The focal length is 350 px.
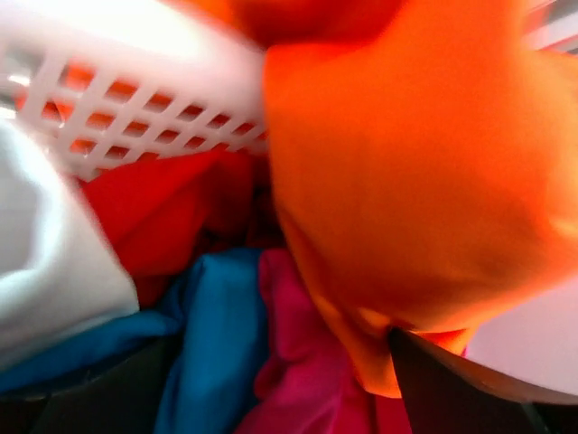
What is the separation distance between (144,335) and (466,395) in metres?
0.089

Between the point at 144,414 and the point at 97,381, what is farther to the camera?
the point at 144,414

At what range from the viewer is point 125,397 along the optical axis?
9.3 cm

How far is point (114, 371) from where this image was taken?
86 millimetres

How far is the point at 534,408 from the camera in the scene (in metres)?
0.063

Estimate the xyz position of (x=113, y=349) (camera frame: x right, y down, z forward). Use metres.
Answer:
(-0.049, 0.035, 0.097)

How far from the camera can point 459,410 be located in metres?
0.087

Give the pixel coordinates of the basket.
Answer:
(136,81)

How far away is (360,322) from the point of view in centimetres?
12.3

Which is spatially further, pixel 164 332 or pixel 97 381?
pixel 164 332

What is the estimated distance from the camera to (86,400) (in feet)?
0.253

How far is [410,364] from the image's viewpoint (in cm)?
11.2

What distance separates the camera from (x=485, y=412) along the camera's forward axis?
3.03 inches

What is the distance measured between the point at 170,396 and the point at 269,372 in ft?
0.109

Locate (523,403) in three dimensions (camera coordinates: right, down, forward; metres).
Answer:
(0.043, 0.033, 0.065)

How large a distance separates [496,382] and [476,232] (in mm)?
35

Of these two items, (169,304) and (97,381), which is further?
(169,304)
